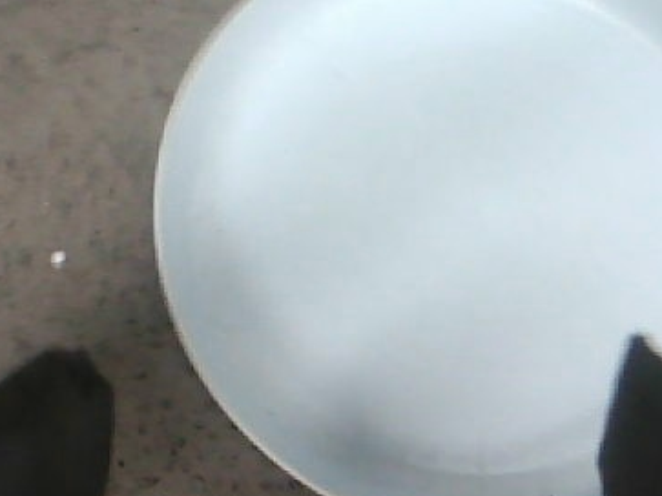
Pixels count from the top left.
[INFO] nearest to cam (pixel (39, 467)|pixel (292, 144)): pixel (39, 467)
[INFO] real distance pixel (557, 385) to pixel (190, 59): 14 cm
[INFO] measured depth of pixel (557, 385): 25 cm
